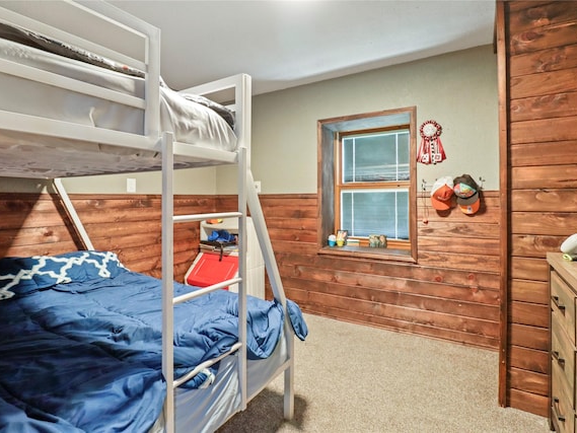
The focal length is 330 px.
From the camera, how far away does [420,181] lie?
8.96 ft

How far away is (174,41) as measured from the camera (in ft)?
7.71

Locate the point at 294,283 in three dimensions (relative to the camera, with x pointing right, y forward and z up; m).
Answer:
(0.06, 3.34, -0.68)

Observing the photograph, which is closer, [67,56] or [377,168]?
[67,56]

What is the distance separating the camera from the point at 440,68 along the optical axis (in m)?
2.64

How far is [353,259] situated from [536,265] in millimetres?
1496

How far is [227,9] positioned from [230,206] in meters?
2.12

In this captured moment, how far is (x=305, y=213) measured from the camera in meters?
3.27

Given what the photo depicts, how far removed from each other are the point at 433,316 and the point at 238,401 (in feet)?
6.35

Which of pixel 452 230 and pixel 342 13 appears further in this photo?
pixel 452 230

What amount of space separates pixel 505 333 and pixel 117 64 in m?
2.18

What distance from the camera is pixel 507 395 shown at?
1.81 meters

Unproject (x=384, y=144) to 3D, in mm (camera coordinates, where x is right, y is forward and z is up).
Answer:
(925, 3167, 693)

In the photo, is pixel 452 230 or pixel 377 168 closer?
pixel 452 230

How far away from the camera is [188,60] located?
8.74 ft

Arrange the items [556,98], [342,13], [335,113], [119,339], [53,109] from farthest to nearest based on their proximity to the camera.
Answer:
[335,113] → [342,13] → [556,98] → [119,339] → [53,109]

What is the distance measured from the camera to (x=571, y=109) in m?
1.64

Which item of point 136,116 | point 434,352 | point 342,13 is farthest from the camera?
point 434,352

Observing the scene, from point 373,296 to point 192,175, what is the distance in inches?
87.6

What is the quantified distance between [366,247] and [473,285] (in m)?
0.94

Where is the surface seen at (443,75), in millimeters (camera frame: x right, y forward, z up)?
(1234, 2630, 1123)

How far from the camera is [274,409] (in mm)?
1802

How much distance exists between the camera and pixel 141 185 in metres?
3.05
